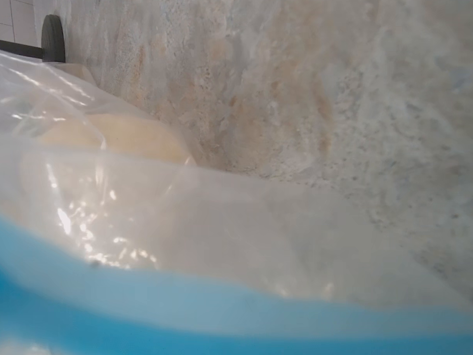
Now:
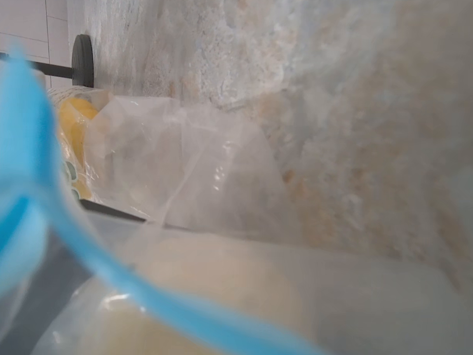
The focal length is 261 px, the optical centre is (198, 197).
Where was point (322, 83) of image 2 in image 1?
[251, 25]
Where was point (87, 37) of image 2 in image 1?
[56, 17]
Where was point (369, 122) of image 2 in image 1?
[279, 47]
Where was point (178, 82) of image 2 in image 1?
[148, 45]
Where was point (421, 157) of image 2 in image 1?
[307, 63]
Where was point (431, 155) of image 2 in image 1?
[312, 60]
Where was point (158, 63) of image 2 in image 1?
[129, 32]
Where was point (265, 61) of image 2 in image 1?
[214, 15]
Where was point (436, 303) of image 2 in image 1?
[319, 157]
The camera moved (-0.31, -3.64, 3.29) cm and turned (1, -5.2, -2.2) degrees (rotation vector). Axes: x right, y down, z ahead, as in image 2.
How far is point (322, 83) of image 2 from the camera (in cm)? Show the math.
Same point in image 1: (251, 25)
Lens distortion: small, but non-square pixels can throw off triangulation
Depth by eye ~ 8.9 cm
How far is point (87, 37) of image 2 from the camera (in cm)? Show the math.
Same point in image 1: (56, 17)
Lens distortion: small, but non-square pixels can throw off triangulation
Depth by eye ~ 42.1 cm
